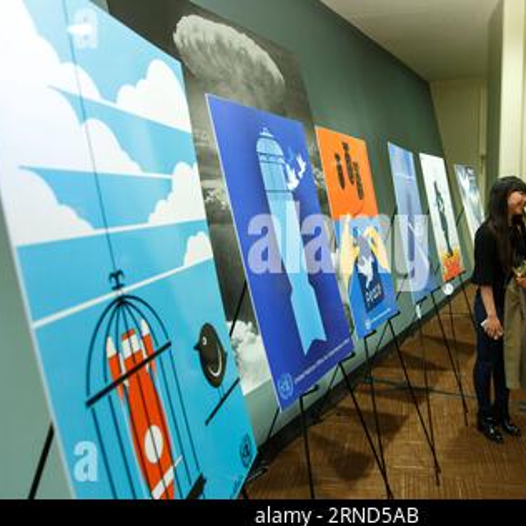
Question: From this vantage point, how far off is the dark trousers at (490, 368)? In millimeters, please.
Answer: 3365 millimeters from the camera.

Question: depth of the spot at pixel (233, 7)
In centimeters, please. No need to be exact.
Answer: Close to 335 centimeters.

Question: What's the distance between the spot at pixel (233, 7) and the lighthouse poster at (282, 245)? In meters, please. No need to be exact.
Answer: Looks like 1.79 meters.

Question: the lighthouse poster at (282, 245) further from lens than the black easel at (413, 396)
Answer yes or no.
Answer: No.

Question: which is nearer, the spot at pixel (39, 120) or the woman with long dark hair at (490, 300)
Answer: Should be the spot at pixel (39, 120).

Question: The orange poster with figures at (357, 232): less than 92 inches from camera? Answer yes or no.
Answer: No.

